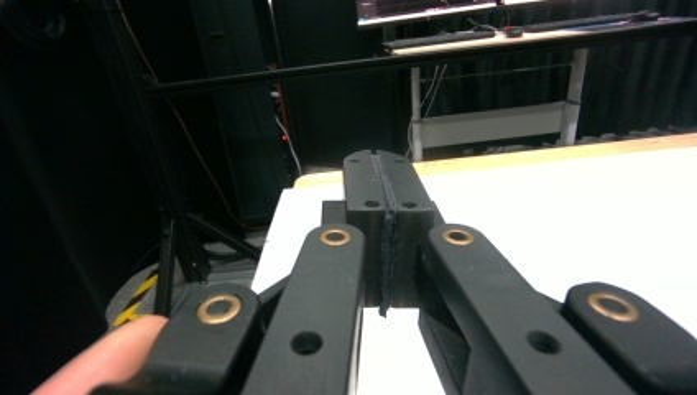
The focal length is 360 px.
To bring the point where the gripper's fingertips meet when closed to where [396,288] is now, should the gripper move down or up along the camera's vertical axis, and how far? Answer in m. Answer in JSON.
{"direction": "down", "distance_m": 0.022}

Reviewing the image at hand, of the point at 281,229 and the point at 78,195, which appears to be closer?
the point at 281,229

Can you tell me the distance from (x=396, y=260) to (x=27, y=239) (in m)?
1.303

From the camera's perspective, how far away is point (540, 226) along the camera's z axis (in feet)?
1.098

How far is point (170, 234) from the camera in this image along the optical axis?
1.292 metres

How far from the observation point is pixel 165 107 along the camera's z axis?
1.253 meters

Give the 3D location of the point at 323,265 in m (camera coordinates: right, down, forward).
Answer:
(-0.005, 0.013, 0.068)

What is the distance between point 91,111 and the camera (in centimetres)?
122.4

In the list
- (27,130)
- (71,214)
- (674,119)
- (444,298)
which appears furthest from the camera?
(674,119)

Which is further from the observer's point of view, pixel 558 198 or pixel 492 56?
pixel 492 56

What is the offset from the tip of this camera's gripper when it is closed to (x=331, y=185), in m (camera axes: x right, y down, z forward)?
(-0.033, -0.019, 0.373)

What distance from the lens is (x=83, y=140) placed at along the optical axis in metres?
1.187

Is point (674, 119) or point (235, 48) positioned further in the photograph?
point (674, 119)

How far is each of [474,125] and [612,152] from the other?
130.0 centimetres

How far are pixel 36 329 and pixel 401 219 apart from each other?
1375 millimetres

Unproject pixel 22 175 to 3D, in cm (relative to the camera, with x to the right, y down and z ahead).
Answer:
(-90.6, -6.3, 98.3)

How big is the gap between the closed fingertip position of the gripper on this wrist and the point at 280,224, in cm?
29.8

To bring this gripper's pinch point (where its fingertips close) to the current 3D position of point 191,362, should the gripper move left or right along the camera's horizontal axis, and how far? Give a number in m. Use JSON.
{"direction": "left", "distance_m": 0.031}

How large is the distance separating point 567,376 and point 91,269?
150.1 cm

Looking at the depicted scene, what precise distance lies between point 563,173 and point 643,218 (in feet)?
0.379

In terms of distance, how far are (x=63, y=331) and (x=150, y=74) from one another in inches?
34.12

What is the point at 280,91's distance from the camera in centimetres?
206.4

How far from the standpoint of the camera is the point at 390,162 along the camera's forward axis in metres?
0.123

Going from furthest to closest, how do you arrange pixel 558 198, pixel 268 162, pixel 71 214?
pixel 268 162
pixel 71 214
pixel 558 198

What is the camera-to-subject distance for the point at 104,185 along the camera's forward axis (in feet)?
4.178

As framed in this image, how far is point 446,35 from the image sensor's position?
1.418 m

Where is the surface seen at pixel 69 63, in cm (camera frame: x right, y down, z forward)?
(-91.6, -44.2, 116.3)
